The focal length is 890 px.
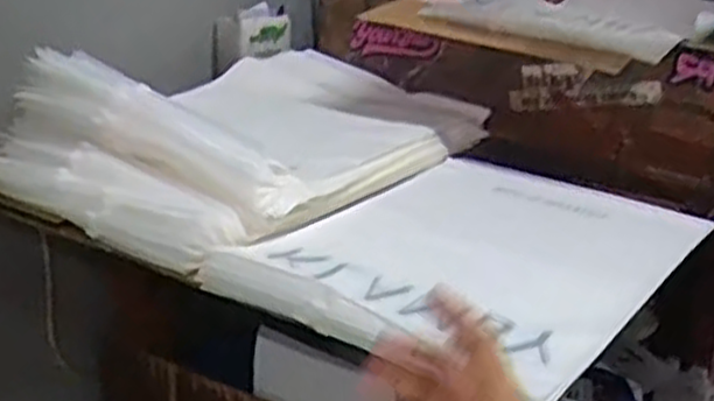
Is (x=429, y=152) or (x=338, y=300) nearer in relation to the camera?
(x=338, y=300)

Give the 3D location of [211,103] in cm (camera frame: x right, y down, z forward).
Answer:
(-20.0, -13.4, 122.7)

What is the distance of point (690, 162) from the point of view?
3.728 ft

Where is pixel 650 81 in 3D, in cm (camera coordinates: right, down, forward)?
(34.2, -13.9, 102.4)

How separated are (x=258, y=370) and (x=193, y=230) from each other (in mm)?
347

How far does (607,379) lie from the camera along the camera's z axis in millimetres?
1243

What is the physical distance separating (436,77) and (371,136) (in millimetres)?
167

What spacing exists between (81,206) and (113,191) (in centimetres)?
3.2

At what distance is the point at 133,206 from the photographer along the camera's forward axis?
0.799 meters

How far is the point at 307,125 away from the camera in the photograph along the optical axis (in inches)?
46.80

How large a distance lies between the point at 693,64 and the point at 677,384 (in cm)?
101.9

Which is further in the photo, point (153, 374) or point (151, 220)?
point (153, 374)

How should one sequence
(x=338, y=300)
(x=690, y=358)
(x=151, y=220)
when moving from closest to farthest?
1. (x=338, y=300)
2. (x=151, y=220)
3. (x=690, y=358)

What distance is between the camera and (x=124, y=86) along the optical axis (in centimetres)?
88.3

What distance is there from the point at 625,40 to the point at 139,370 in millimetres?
722

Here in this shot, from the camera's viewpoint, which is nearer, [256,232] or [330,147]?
[256,232]

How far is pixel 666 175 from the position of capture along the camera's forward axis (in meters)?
1.126

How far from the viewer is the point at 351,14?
1250 mm

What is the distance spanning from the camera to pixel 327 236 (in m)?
0.818

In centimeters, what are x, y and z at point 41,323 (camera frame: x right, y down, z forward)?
(-39.9, 15.6, 113.3)

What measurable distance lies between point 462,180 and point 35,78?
44.8 centimetres

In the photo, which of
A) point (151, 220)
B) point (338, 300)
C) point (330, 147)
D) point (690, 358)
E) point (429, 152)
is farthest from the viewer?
point (690, 358)

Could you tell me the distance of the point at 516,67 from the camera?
1.121 metres
